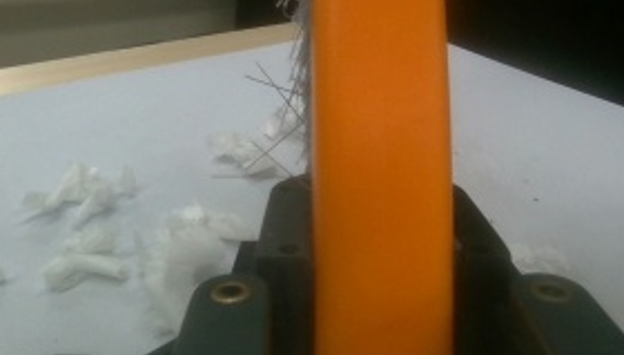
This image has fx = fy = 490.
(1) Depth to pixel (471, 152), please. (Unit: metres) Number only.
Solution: 0.35
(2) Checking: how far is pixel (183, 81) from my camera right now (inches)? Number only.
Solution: 16
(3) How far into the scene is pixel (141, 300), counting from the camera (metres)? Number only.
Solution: 0.21
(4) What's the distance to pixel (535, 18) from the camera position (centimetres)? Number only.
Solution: 81
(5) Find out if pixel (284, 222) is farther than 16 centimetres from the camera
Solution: Nope
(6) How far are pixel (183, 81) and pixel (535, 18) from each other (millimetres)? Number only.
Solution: 665
